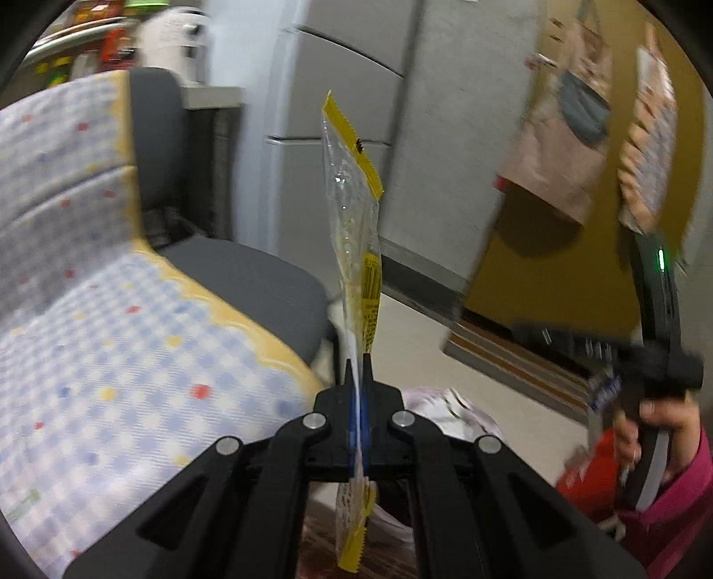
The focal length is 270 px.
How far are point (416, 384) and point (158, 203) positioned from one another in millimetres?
846

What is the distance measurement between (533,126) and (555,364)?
95.4 cm

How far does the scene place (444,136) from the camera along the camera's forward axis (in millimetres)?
830

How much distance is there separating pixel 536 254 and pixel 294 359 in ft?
2.931

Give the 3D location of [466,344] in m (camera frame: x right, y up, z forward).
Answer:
(0.434, -0.169, 1.013)

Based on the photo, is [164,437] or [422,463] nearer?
[422,463]

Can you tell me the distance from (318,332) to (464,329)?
931 millimetres

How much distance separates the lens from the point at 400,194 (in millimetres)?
1033

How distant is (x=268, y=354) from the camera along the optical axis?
0.799 ft

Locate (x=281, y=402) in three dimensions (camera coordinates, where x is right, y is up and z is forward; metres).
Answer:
(-0.065, -0.089, 0.222)

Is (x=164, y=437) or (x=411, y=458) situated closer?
(x=411, y=458)

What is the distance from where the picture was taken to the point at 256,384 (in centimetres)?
21.9

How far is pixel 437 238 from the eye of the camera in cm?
103.6

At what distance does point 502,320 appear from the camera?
3.212 ft

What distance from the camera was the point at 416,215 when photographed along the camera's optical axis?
103.9 cm

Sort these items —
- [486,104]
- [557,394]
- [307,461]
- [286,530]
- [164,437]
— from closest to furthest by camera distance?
[286,530] → [307,461] → [164,437] → [486,104] → [557,394]

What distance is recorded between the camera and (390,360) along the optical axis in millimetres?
907

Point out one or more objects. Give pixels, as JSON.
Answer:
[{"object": "checked dotted cloth", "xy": [111, 334]}]
